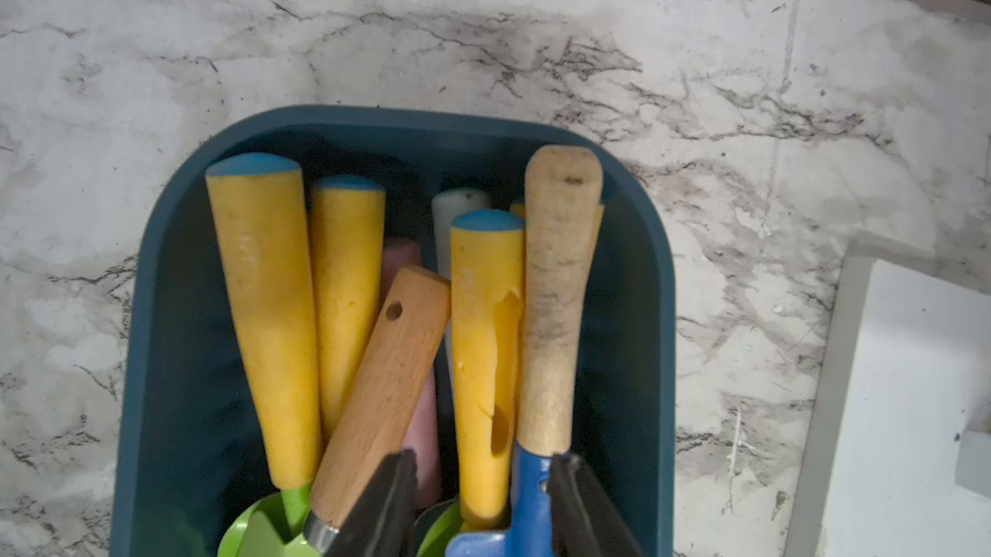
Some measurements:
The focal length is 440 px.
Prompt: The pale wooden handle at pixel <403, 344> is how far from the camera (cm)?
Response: The pale wooden handle at pixel <403, 344> is at a depth of 14.5 centimetres.

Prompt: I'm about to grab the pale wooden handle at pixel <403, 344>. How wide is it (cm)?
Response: A grasp on the pale wooden handle at pixel <403, 344> requires a jaw opening of about 2.1 centimetres.

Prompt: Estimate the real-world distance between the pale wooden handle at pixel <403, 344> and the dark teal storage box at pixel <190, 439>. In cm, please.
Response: The direct distance between the pale wooden handle at pixel <403, 344> and the dark teal storage box at pixel <190, 439> works out to 7.8 centimetres.

